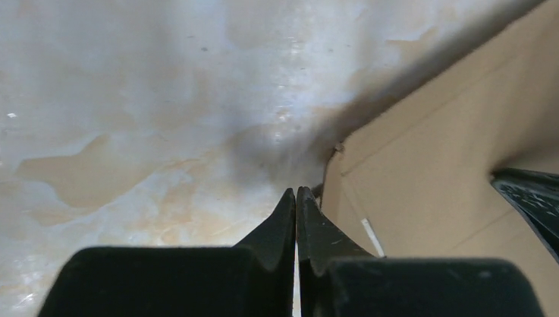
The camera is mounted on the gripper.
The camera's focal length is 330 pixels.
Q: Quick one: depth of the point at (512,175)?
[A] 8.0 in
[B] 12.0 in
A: A
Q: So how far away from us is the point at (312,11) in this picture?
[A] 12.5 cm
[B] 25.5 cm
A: A
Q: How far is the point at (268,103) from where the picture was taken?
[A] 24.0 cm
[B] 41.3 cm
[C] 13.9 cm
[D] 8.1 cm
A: C
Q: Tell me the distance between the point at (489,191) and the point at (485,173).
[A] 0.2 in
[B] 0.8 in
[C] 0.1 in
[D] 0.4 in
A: B
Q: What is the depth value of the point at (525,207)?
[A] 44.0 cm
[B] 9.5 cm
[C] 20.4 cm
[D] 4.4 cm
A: C
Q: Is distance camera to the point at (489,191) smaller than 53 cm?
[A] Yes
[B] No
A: A
